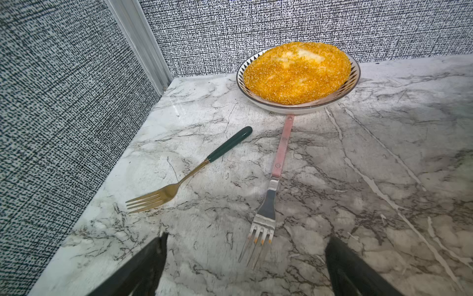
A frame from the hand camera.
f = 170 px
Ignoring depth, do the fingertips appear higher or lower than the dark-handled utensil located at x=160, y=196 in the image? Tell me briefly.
The fingertips are lower in the image.

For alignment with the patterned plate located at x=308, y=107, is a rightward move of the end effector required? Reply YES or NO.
YES

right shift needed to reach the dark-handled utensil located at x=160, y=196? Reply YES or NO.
NO

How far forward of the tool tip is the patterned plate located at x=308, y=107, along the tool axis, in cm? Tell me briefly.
About 16.6 cm, forward only.

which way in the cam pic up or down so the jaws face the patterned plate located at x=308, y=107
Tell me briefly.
Up, in the image.

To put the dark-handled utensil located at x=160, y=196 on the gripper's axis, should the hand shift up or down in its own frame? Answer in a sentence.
You'd move down.

